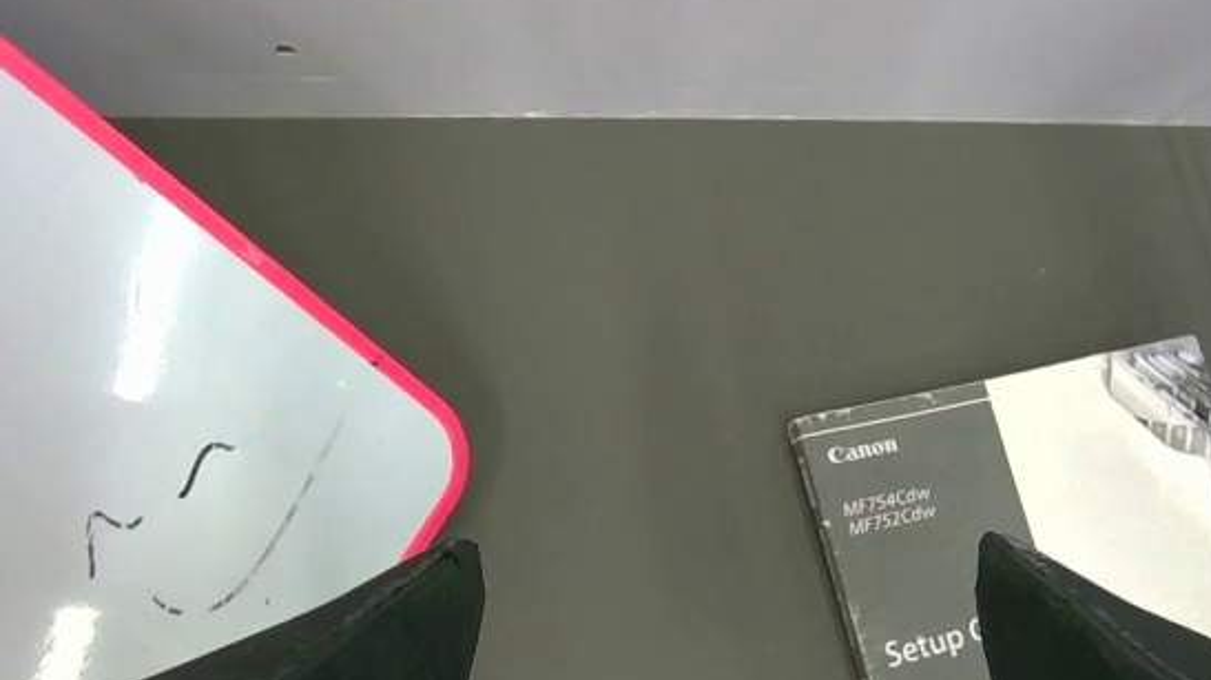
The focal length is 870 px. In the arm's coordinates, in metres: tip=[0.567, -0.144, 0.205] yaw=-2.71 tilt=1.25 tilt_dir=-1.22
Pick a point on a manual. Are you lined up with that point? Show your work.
Manual: pixel (942, 579)
Where the gripper would land, going straight down: (617, 673)
Gap right in the picture ≈ 0.124 m
Gap up in the picture ≈ 0.038 m
Picture right, in the arm's axes = (cos(yaw), sin(yaw)) = (cos(-2.71), sin(-2.71)) = (-0.908, -0.418)
Picture up, in the arm's axes = (-sin(yaw), cos(yaw)) = (0.418, -0.908)
Move = gap right × picture right + gap up × picture up = 0.124 × (-0.908, -0.418) + 0.038 × (0.418, -0.908) = (-0.097, -0.086) m
Goal = tip + move = (0.567, -0.144) + (-0.097, -0.086) = (0.470, -0.230) m
Distance to move = √((-0.097)² + (-0.086)²) = 0.130 m
Lined up (within 0.02 m)? 0.130 ≥ 0.02, so no
